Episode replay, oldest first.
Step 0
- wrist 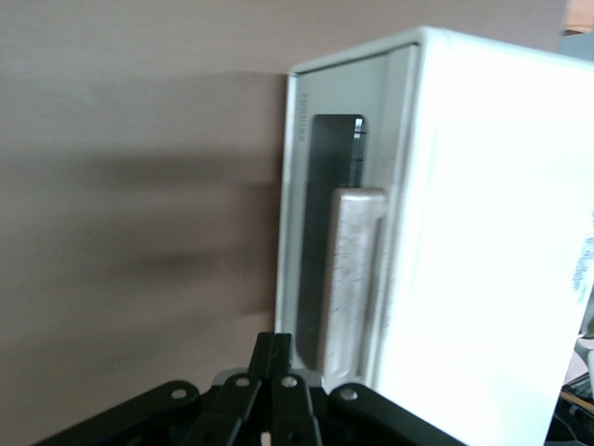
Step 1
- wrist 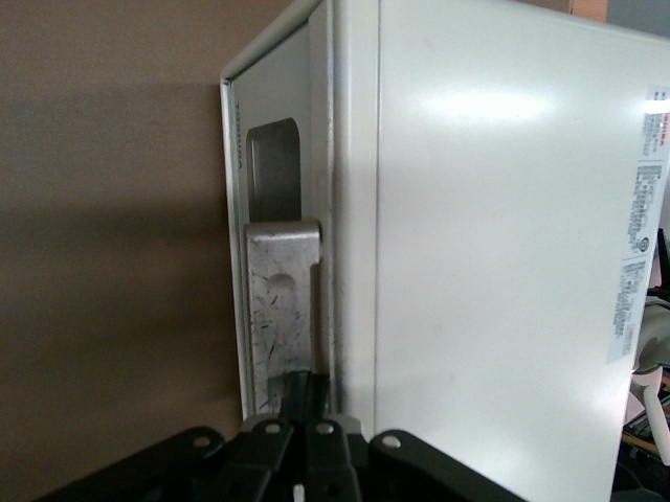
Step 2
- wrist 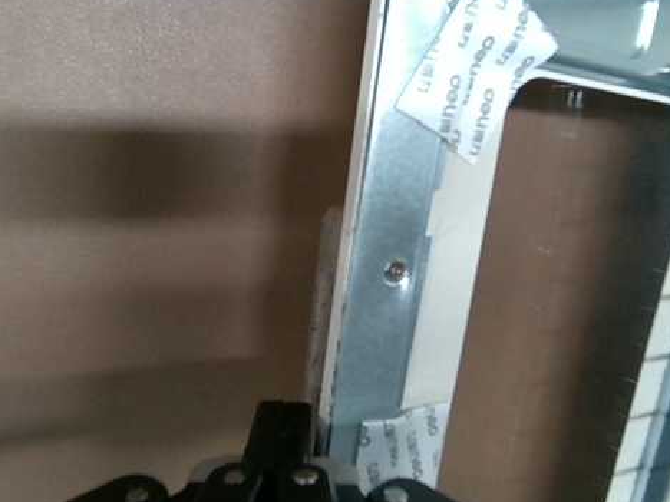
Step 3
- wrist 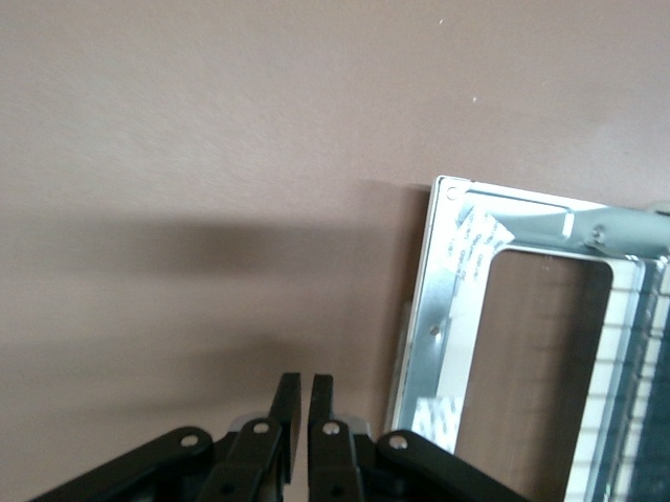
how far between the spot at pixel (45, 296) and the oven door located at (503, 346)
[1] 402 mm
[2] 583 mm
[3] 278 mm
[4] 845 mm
[3]
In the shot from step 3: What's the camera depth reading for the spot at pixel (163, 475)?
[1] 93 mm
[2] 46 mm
[1]
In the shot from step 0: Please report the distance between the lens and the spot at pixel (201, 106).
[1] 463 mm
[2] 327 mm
[2]
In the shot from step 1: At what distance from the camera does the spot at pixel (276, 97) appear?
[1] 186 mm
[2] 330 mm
[1]
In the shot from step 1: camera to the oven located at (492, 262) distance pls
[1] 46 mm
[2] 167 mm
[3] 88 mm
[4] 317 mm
[2]
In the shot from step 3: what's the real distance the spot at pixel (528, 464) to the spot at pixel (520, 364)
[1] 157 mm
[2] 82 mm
[2]
